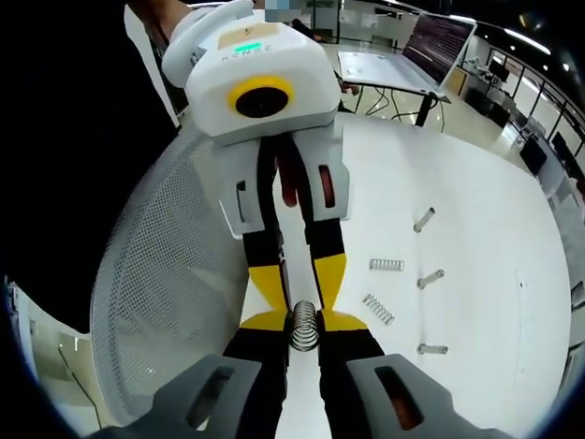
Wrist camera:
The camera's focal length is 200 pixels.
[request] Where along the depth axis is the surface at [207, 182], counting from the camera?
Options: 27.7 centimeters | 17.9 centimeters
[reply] 27.7 centimeters
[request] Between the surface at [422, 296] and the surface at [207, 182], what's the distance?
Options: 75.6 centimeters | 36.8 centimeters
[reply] 36.8 centimeters
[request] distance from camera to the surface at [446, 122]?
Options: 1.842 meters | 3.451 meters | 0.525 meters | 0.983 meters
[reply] 1.842 meters
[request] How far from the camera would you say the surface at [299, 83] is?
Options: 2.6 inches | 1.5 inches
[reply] 2.6 inches
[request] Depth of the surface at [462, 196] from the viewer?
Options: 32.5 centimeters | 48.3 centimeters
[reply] 32.5 centimeters
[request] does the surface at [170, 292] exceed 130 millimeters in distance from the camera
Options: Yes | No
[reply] Yes
